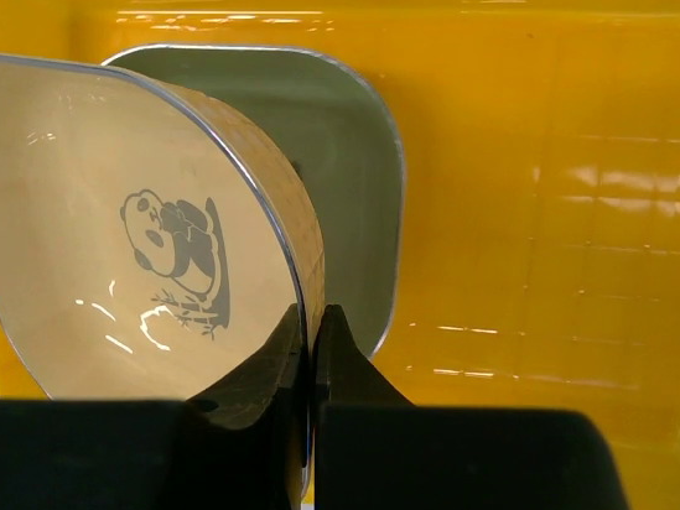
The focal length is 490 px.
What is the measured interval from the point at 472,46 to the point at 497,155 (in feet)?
0.176

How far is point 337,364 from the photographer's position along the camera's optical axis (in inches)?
3.75

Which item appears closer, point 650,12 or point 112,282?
point 112,282

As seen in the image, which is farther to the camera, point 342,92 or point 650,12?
point 650,12

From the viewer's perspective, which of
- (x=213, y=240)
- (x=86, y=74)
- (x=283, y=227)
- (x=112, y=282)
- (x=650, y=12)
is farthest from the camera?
(x=650, y=12)

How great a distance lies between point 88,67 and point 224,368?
0.108 meters

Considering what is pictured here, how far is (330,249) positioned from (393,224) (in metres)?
0.038

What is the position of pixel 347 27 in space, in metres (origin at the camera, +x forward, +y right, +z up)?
(0.238, 0.004, 0.112)

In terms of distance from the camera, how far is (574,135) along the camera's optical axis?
9.25 inches

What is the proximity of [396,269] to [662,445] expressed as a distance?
0.608 feet

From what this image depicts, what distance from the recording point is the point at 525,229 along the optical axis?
0.809 ft

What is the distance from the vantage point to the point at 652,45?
223 millimetres

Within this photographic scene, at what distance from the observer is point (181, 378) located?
18.6 centimetres

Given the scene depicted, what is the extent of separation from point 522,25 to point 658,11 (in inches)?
2.31

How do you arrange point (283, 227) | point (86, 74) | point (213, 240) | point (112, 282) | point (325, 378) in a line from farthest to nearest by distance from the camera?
point (112, 282)
point (213, 240)
point (86, 74)
point (283, 227)
point (325, 378)

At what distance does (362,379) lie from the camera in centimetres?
8.7

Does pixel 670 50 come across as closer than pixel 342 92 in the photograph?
No

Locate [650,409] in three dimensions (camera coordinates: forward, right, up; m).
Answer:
(0.257, 0.165, -0.082)

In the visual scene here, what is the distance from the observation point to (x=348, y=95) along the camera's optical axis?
193 mm

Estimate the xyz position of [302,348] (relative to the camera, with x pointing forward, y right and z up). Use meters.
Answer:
(0.106, -0.008, -0.020)

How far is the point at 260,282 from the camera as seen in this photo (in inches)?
6.31

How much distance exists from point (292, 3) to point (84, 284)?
16.0 centimetres

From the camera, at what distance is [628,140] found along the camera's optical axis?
0.762 feet
